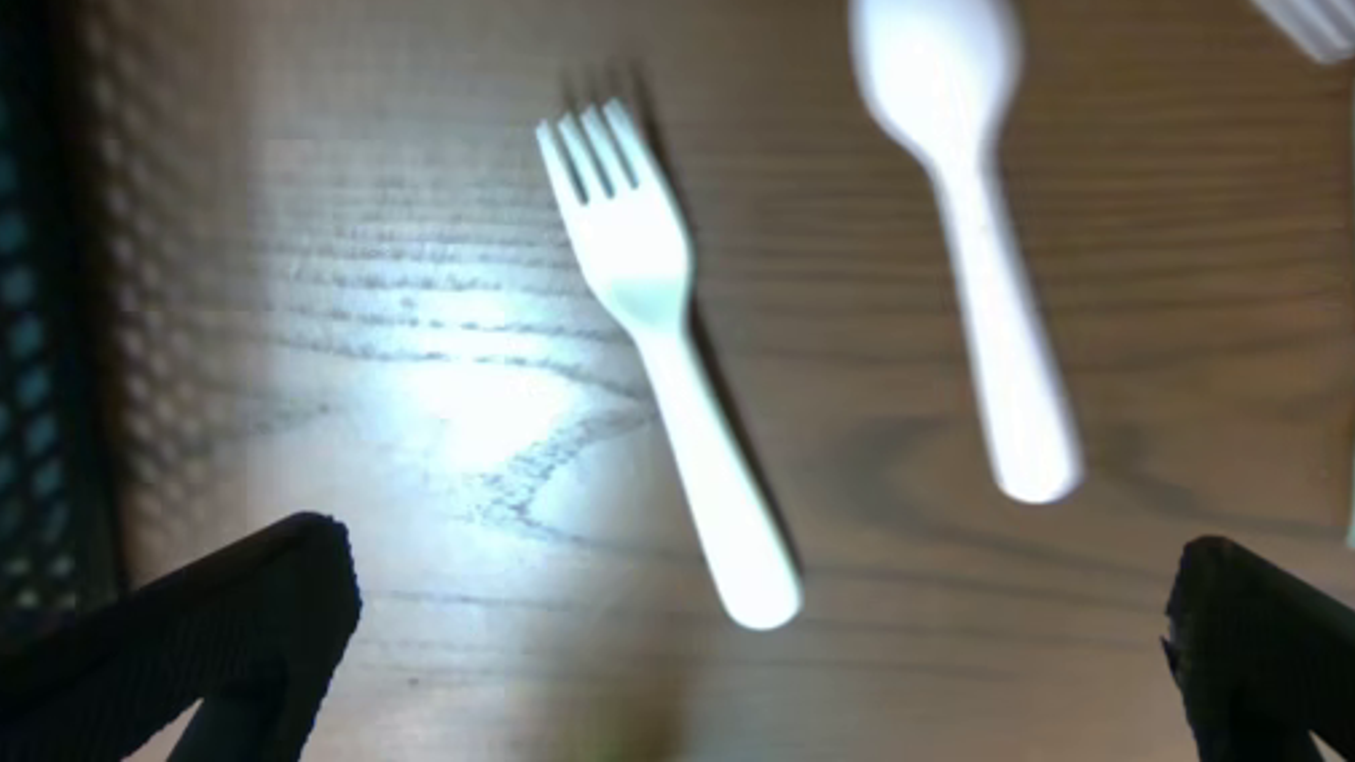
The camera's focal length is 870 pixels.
**How wide is the white spoon handle near (1020, 395) from the gripper's point of view, in millimetres? Roughly is fine.**
20 millimetres

**What's the z-distance of the white spoon handle near (1020, 395) from the camera?
A: 145 millimetres B: 652 millimetres C: 395 millimetres D: 239 millimetres**
D

